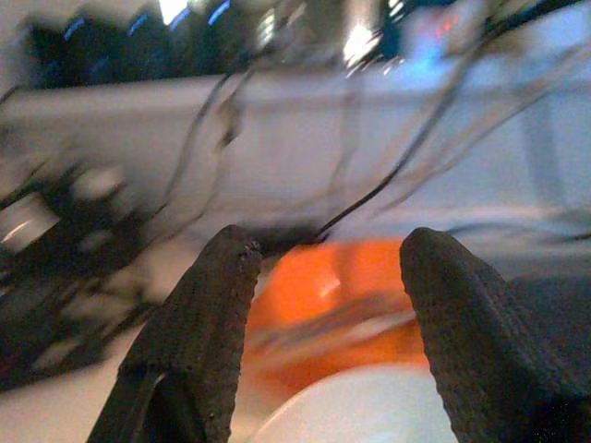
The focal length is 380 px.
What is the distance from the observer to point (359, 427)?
198mm

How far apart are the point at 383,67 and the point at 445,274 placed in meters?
0.441

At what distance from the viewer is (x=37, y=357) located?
1.122ft

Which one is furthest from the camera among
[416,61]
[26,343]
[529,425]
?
[416,61]

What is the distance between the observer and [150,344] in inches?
2.50

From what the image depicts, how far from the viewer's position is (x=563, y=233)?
0.499 metres

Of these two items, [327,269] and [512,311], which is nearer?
[512,311]

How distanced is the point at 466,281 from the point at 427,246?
18 millimetres

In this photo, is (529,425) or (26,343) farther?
(26,343)

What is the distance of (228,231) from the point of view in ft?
0.345

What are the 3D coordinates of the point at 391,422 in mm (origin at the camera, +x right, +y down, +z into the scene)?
(52, 107, 200)

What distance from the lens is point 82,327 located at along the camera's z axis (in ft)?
1.192

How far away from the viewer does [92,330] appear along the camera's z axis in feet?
1.202

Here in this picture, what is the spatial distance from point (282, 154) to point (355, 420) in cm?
38.1

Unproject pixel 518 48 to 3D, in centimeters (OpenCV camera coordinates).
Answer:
(25.7, -20.2, 42.3)

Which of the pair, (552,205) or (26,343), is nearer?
(26,343)

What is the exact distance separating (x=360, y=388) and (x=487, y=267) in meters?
0.153

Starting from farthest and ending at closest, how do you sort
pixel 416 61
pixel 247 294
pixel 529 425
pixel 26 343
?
1. pixel 416 61
2. pixel 26 343
3. pixel 247 294
4. pixel 529 425

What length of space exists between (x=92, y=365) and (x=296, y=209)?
0.315 metres

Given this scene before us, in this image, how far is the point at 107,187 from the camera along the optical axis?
1.659 feet

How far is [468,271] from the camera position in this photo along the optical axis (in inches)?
2.92

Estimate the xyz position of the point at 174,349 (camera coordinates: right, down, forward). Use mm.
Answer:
(-20, 21, 61)

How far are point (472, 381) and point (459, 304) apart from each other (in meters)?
0.014
